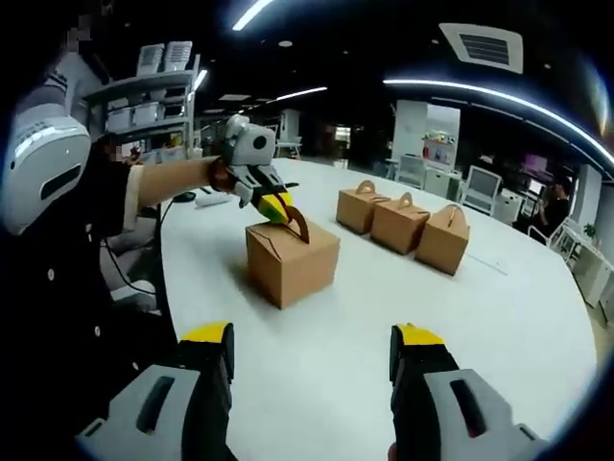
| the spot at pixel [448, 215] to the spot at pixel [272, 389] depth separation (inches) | 7.5 |
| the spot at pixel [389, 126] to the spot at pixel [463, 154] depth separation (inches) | 48.3 |
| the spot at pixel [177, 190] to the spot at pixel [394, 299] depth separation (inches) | 2.3 |
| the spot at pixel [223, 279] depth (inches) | 11.8 |
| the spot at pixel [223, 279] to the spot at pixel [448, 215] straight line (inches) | 17.2 |
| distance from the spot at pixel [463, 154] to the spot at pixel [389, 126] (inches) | 82.8 |
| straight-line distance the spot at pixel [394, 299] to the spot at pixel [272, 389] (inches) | 8.4 |
